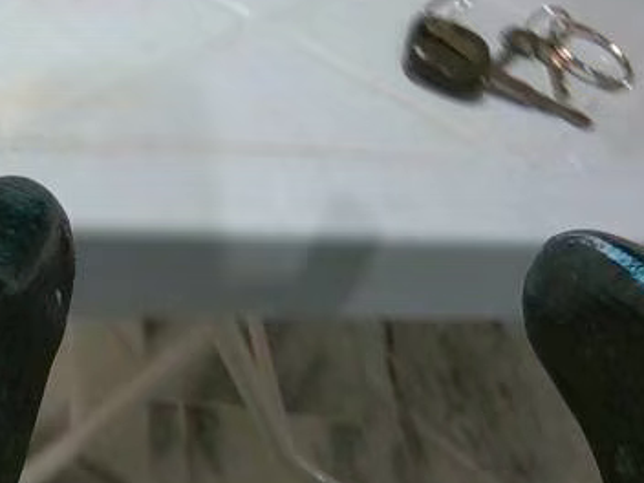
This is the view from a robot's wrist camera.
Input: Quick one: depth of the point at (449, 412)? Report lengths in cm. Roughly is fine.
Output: 104 centimeters.
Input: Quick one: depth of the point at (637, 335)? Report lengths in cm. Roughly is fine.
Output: 8 centimeters.
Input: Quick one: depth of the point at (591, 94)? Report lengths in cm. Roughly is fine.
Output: 31 centimeters.
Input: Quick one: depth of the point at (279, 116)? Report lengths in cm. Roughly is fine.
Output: 24 centimeters.
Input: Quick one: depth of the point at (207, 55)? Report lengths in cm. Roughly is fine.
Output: 26 centimeters.
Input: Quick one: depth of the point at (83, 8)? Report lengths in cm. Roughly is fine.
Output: 25 centimeters.
